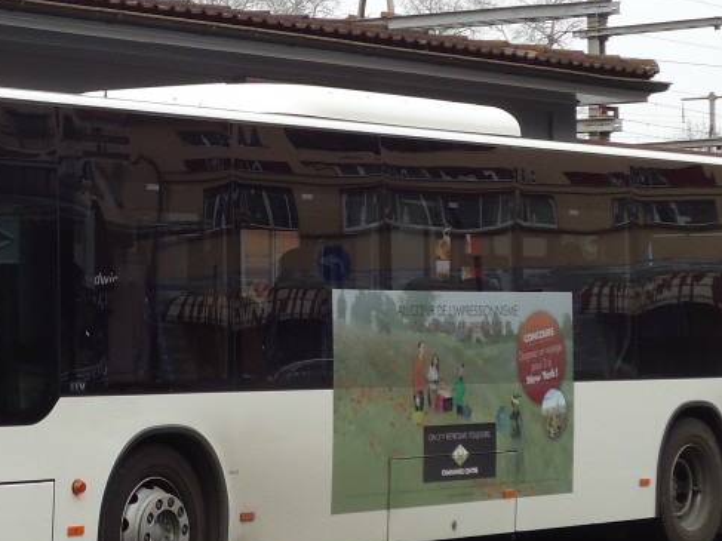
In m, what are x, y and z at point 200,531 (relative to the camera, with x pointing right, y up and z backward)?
(-0.91, -1.47, -11.64)

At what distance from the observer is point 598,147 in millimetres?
14800

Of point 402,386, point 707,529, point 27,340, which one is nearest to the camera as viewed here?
point 27,340

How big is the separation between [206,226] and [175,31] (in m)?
6.01

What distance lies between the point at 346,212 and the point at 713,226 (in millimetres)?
4044

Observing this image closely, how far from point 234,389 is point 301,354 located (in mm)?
620

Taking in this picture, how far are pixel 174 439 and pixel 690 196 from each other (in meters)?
5.46

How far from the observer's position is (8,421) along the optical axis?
10363 mm

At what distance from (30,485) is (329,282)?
2697mm

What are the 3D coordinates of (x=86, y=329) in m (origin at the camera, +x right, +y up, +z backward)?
(-1.46, -0.32, -10.87)

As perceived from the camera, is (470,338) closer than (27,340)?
No

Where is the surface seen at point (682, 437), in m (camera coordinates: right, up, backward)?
(2.36, -1.23, -15.48)

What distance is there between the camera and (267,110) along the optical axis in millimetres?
12281

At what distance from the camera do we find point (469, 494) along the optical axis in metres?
13.5

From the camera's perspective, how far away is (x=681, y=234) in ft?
50.1

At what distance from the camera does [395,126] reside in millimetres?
13056

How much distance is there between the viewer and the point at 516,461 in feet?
45.3

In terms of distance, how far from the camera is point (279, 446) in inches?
474

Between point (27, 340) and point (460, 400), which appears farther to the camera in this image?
point (460, 400)

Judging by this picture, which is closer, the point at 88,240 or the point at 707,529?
the point at 88,240

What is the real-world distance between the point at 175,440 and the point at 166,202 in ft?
4.39

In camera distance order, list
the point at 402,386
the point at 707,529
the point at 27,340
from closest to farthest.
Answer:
1. the point at 27,340
2. the point at 402,386
3. the point at 707,529

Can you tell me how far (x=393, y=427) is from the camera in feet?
42.3
